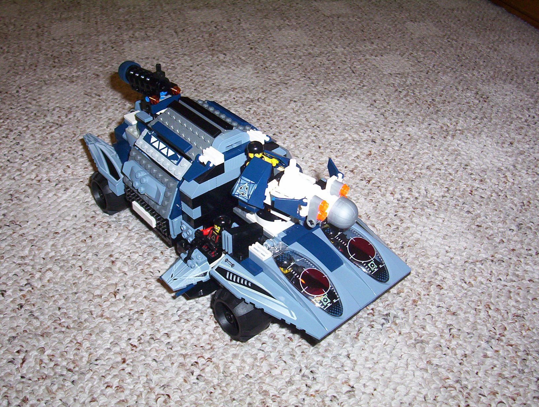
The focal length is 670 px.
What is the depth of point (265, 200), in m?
0.491
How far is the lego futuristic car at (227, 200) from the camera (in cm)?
56.3
